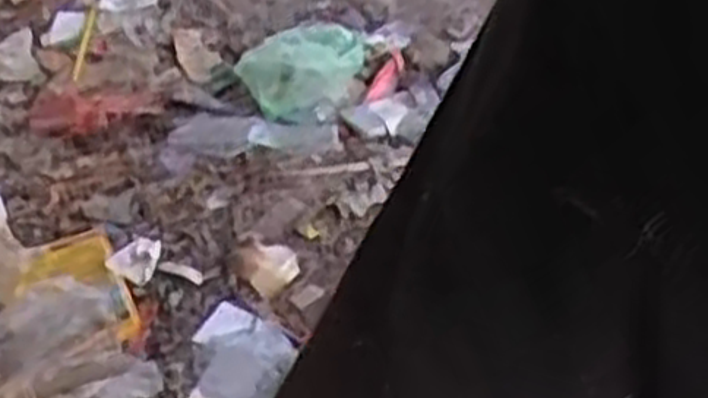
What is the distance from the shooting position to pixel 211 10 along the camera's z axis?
1.58 meters

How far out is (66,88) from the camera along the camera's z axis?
141.7cm

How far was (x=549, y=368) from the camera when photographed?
0.28 metres

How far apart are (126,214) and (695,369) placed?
1.00m

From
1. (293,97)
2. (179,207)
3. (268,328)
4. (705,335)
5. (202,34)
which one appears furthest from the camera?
(202,34)

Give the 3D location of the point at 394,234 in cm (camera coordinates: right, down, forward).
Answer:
(1.1, 1.0, 31.7)

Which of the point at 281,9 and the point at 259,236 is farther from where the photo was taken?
the point at 281,9

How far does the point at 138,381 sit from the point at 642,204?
0.84m

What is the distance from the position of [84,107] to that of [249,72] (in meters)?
0.21

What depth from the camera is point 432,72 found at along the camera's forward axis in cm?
140.4

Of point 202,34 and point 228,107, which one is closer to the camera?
point 228,107

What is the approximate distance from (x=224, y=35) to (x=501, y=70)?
130.3 cm

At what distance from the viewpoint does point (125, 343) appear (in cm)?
107.5

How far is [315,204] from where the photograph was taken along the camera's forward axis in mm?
1214

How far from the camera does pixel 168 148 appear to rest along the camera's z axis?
51.47 inches

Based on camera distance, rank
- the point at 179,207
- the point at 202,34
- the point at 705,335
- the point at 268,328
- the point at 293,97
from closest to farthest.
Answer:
the point at 705,335 → the point at 268,328 → the point at 179,207 → the point at 293,97 → the point at 202,34

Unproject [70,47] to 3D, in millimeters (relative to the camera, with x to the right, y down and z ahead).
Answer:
(-373, -200, 1499)

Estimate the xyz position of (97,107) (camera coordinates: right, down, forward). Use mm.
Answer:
(-309, -110, 1370)

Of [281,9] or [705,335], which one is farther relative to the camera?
[281,9]

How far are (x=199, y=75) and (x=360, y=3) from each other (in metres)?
0.28

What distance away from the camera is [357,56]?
4.694 ft

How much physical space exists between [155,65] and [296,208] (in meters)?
0.36

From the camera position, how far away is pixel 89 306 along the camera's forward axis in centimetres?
111.4
